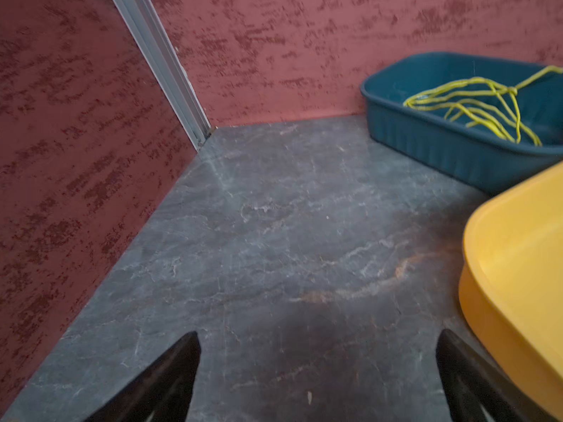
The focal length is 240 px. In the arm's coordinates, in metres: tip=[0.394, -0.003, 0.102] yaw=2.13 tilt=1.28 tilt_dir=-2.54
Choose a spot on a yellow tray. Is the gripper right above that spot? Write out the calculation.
Yellow tray: pixel (559, 281)
Where the gripper would land: (335, 398)
Gap right in the picture ≈ 0.174 m
Gap up in the picture ≈ 0.059 m
Picture right, in the arm's axes = (cos(yaw), sin(yaw)) = (cos(2.13), sin(2.13)) = (-0.531, 0.848)
Picture up, in the arm's axes = (-sin(yaw), cos(yaw)) = (-0.848, -0.531)
Move = gap right × picture right + gap up × picture up = 0.174 × (-0.531, 0.848) + 0.059 × (-0.848, -0.531) = (-0.142, 0.116) m
Goal = tip + move = (0.394, -0.003) + (-0.142, 0.116) = (0.252, 0.113) m
Length of the move = √((-0.142)² + 0.116²) = 0.183 m
Lined up (within 0.02 m)? 0.183 ≥ 0.02, so no
